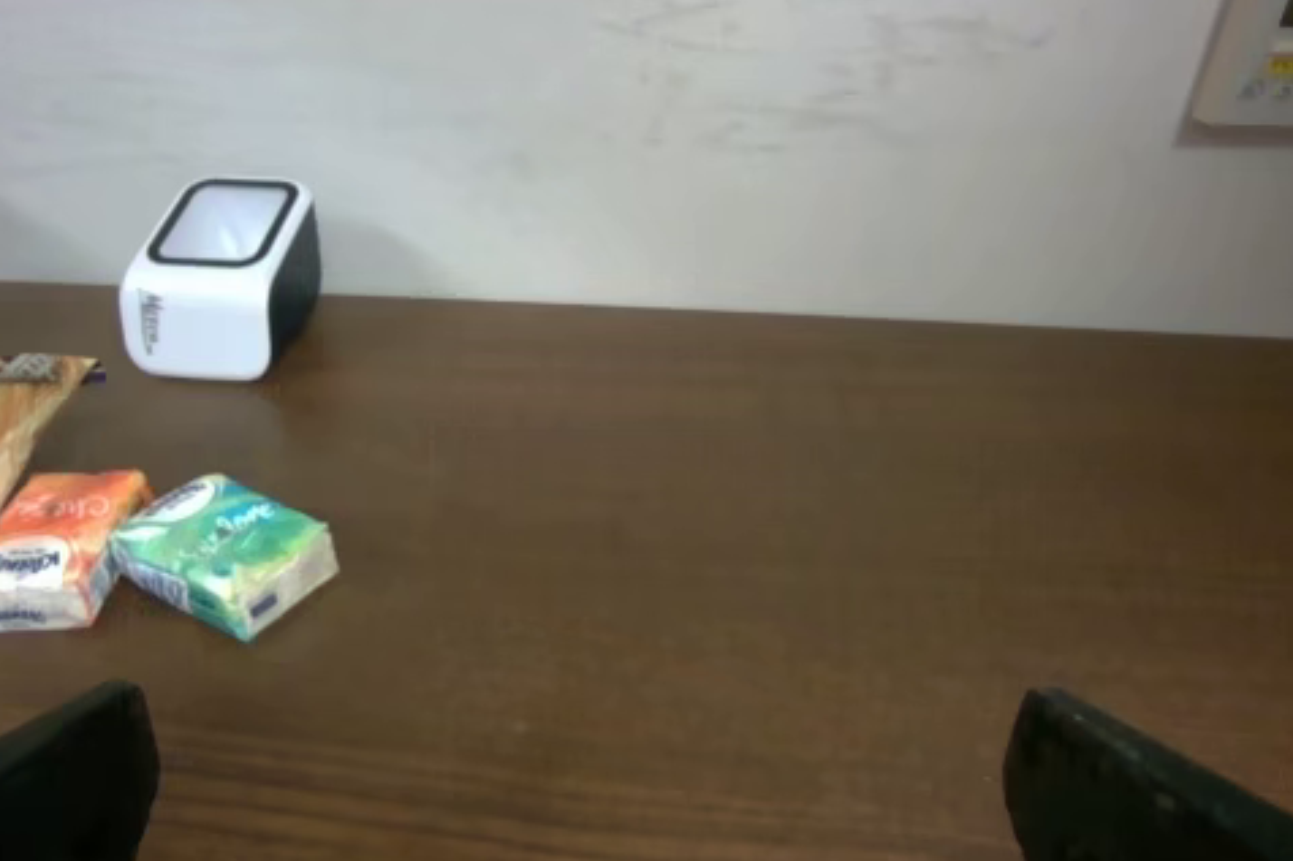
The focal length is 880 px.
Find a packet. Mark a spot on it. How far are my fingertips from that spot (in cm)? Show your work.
Where the fingertips would meet: pixel (574, 730), depth ≈ 9.5 cm
Packet: pixel (218, 547), depth ≈ 34.7 cm
Ahead = object depth − fingertip depth = 34.7 − 9.5 = 25.2 cm
Right of the fingertips ≈ -14.1 cm
Down from the fingertips ≈ 2.1 cm
Straight-line distance = √(ahead² + right² + down²) = √(25.2² + (-14.1)² + 2.1²) = 29.0 cm
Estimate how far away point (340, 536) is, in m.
0.398
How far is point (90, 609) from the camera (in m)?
0.343
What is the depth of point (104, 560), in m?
0.349
